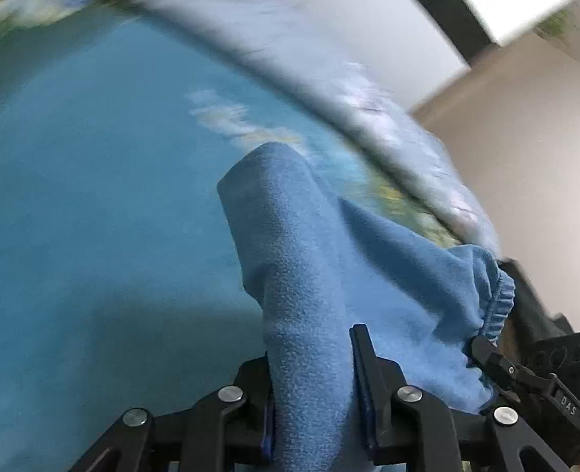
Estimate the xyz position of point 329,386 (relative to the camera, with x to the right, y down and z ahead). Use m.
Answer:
(0.011, 0.044, 0.085)

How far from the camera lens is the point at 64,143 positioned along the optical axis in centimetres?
24.7

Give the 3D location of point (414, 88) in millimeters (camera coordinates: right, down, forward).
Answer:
(795, -977, 1819)

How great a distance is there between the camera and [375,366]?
0.299 feet

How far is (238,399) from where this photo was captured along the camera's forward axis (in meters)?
0.078

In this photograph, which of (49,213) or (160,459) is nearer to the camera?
(160,459)

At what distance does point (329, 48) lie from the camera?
1.037 metres

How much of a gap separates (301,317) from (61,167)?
0.269m

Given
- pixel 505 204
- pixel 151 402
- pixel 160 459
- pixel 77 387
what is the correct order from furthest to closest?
pixel 505 204 → pixel 151 402 → pixel 77 387 → pixel 160 459

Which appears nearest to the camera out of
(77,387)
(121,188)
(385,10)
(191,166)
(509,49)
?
(77,387)

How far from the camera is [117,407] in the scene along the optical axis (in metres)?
0.170

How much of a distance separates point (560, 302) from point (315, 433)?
232.0 cm

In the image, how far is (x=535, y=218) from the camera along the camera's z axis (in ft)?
6.241

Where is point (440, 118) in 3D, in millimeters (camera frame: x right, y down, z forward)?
(1687, -1356, 3180)

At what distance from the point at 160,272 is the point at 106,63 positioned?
0.317 meters

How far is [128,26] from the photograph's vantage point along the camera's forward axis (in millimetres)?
415

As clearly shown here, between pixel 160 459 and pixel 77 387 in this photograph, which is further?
pixel 77 387

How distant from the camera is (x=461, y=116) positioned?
2.929m

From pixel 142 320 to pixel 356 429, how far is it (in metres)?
0.193

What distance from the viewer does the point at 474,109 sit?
280.2cm

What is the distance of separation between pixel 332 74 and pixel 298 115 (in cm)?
20.9

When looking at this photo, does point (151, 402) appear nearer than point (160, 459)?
No

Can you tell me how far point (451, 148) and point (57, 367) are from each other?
3440mm
